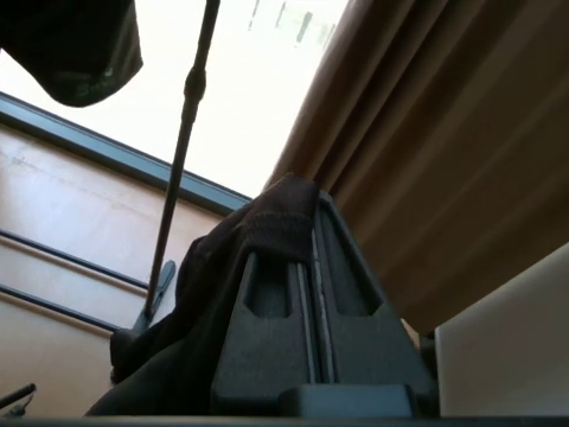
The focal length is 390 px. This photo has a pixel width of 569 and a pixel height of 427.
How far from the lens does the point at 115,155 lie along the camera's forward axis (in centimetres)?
144.3

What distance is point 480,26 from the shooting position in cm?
75.5

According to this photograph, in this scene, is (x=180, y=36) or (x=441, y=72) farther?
(x=180, y=36)

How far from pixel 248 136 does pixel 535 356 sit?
107.8 centimetres

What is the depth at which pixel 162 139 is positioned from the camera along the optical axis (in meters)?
1.484

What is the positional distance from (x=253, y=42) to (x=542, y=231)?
3.202ft

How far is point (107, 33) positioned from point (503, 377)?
126.4 cm

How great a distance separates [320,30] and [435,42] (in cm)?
42.1

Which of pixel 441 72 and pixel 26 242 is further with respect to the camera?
pixel 26 242

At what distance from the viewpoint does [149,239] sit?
135.2 cm

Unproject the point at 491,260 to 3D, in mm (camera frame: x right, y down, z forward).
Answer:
(621, 140, 1175)

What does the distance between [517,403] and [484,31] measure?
35.20 inches

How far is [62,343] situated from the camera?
41.40 inches

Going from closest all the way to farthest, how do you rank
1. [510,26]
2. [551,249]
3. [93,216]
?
[510,26]
[551,249]
[93,216]

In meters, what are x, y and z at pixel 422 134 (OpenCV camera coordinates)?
(0.316, -0.181, 0.892)

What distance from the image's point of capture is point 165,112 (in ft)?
4.580

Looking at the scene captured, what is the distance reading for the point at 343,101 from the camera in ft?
2.920

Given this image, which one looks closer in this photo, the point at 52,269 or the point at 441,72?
the point at 441,72

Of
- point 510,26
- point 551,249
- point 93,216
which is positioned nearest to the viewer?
point 510,26

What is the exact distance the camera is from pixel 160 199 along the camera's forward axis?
4.818ft

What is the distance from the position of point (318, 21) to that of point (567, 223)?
0.851m

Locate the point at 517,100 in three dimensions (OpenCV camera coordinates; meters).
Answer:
(0.494, -0.240, 0.831)

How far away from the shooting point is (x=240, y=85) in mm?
1266
